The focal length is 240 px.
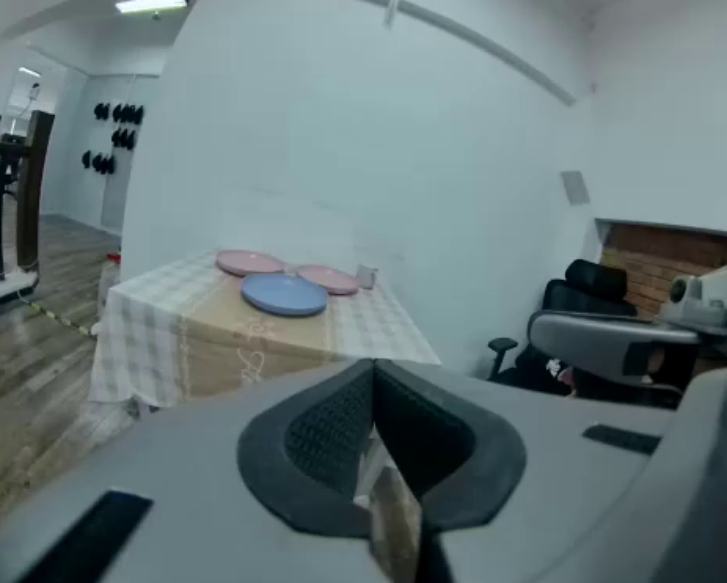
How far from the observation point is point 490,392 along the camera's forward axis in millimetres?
81

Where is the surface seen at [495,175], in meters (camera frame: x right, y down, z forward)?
(0.667, -0.562, 0.992)

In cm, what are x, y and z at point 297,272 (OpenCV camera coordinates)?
(-25.4, -6.9, 89.3)

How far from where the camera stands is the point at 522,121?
91.0 cm

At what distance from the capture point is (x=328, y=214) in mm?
962

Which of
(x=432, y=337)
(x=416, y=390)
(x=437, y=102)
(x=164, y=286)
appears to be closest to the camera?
(x=416, y=390)

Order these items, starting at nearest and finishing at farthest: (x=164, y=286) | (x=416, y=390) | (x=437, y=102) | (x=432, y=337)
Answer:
(x=416, y=390) → (x=164, y=286) → (x=437, y=102) → (x=432, y=337)

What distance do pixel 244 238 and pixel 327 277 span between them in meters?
0.42

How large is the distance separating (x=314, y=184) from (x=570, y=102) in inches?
65.99

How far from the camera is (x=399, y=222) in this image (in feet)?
3.32

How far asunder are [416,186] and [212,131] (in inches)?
37.23

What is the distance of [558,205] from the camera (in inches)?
43.15

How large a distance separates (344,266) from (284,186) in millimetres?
435

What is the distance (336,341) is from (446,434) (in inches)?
18.69

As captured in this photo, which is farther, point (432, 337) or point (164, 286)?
point (432, 337)

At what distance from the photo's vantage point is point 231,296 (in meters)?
0.58

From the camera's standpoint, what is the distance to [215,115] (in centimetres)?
74.6

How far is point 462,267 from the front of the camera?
113.0cm

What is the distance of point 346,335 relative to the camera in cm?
57.2

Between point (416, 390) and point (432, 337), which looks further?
point (432, 337)

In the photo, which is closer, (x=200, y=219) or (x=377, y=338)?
(x=377, y=338)

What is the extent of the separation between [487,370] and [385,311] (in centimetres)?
101.8

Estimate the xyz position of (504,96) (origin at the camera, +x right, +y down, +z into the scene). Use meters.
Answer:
(0.748, -0.982, 0.854)
